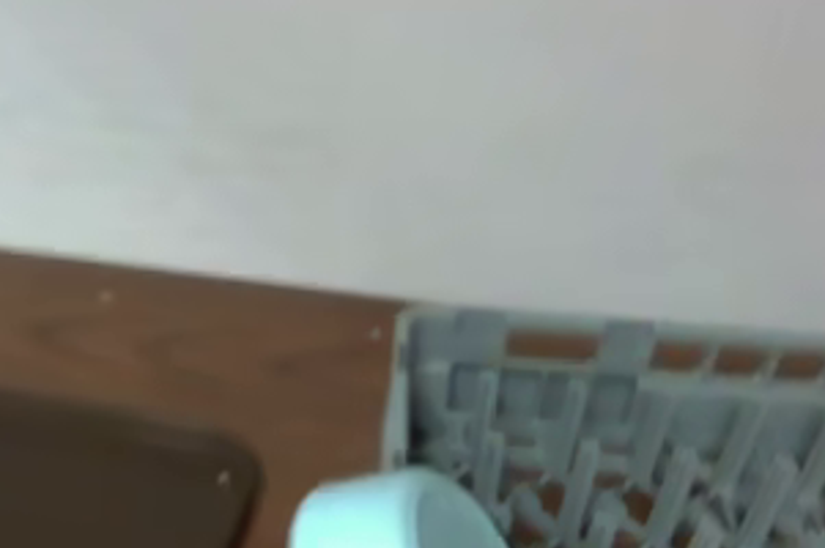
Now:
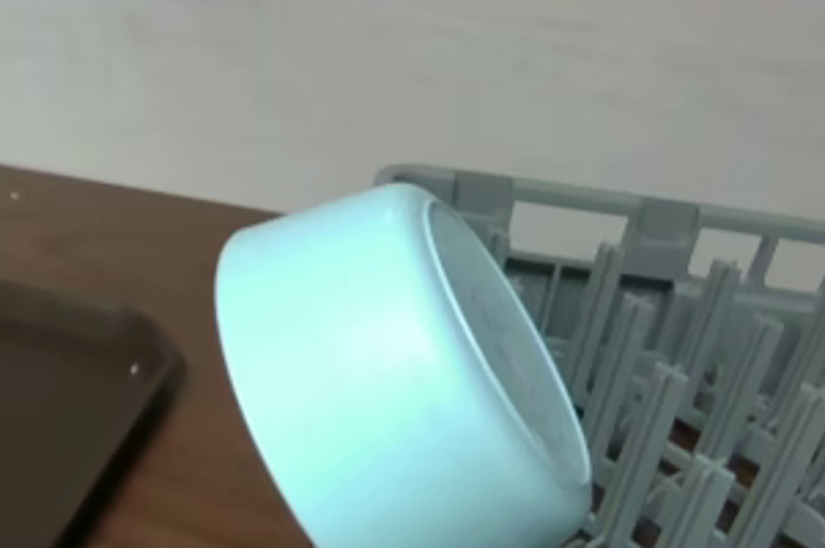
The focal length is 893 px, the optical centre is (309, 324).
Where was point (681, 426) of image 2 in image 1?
[640, 499]
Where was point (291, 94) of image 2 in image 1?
[325, 201]
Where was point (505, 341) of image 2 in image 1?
out of view
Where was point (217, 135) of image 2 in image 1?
[266, 233]
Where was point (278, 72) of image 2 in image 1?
[312, 185]
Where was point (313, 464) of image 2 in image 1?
out of view
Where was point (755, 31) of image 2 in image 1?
[711, 140]
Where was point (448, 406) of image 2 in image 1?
out of view
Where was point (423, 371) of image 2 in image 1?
out of view
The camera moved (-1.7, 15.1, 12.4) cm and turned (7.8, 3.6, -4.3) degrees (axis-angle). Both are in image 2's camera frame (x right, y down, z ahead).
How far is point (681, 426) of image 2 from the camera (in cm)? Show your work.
Same point in image 1: (640, 499)
Lens distortion: small
Without the rotation = (640, 499) rotated by (-7.8, -3.6, 4.3) degrees = (570, 647)
Parallax in y = 647 - 426 = 221 px
Pixels from centre = 647 - 324 = 323 px
Depth = (focal length * move down - pixels from centre * move ahead) / parallax = (893 * 15.1 - 323 * 12.4) / 221 = (13484.3 - 4005.2) / 221 = 9479.1 / 221 = 42.9 cm
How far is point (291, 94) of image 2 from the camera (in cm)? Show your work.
Same point in image 1: (325, 201)
Lens distortion: small
Without the rotation = (325, 201) rotated by (-7.8, -3.6, 4.3) degrees = (274, 323)
Parallax in y = 323 - 94 = 229 px
Pixels from centre = 323 - 324 = -1 px
Depth = (focal length * move down - pixels from centre * move ahead) / parallax = (893 * 15.1 - (-1) * 12.4) / 229 = (13484.3 - (-12.4)) / 229 = 13496.7 / 229 = 58.9 cm
